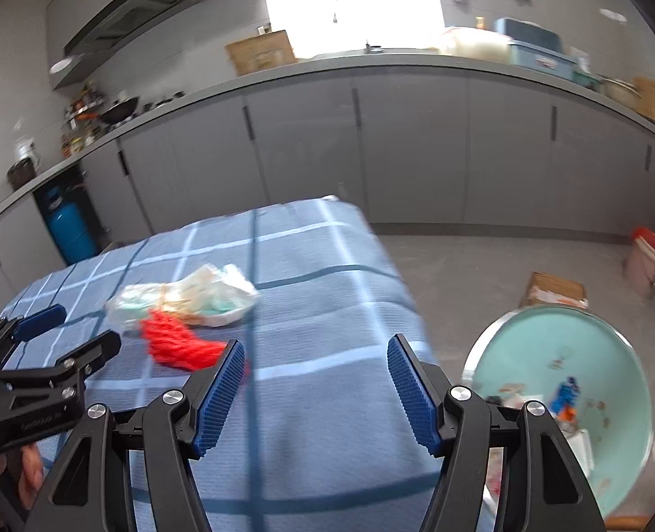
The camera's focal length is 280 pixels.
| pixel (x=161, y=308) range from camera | 22.3 cm |
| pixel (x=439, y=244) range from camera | 115.3 cm |
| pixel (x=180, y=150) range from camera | 108.2 cm |
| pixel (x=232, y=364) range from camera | 10.1 cm |
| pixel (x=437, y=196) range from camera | 105.4 cm |
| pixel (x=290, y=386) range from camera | 18.5 cm |
